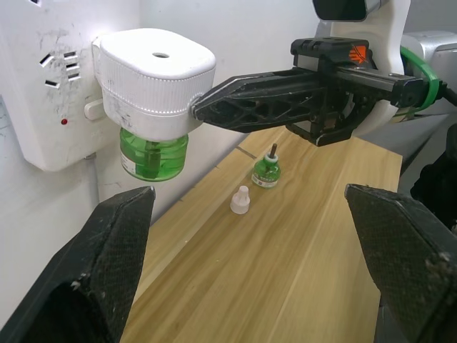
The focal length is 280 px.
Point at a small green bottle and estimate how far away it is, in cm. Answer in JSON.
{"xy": [265, 169], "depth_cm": 44.8}
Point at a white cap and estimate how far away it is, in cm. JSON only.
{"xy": [240, 200], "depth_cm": 40.0}
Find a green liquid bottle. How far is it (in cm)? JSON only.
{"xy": [153, 153], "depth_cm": 16.9}
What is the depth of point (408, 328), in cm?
6.7
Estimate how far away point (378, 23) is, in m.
0.15
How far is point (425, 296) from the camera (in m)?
0.06
